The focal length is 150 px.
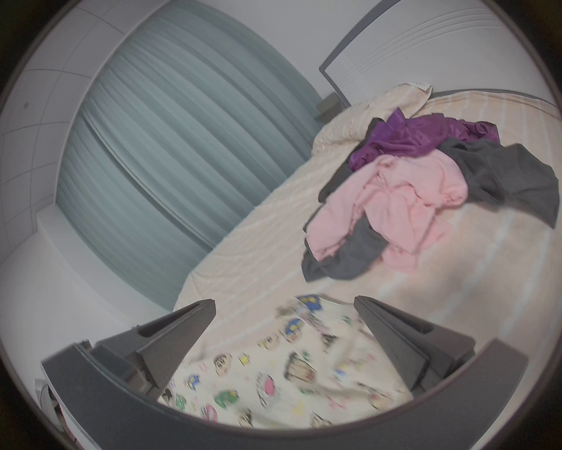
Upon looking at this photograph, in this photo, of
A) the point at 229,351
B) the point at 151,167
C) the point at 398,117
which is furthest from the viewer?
the point at 151,167

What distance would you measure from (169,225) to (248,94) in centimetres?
142.0

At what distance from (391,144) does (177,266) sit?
2018 mm

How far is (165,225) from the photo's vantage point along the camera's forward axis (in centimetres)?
131.6

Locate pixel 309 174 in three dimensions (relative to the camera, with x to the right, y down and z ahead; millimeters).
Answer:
(145, -253, 720)

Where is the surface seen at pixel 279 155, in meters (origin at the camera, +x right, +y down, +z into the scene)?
(-0.002, -0.598, 1.232)

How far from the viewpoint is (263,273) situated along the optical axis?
430 mm

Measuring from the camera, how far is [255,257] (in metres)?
0.53

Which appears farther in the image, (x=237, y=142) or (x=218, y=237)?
(x=218, y=237)

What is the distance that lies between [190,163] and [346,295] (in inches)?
56.41

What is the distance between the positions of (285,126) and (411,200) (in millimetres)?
1313

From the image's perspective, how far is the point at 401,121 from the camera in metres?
0.21

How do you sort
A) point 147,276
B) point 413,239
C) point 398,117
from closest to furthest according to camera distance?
point 413,239
point 398,117
point 147,276

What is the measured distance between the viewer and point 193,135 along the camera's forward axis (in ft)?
3.45

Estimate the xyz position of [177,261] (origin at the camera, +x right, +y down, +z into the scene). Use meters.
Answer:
(-1.177, 0.411, 1.501)

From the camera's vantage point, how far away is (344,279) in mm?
233

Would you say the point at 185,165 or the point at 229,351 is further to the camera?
the point at 185,165

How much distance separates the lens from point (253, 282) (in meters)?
0.43

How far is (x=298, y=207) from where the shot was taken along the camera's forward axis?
56.0 centimetres

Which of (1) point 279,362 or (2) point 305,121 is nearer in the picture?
(1) point 279,362

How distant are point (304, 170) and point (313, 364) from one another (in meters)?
0.83

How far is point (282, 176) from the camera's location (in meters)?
1.31

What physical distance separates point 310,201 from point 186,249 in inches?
58.50
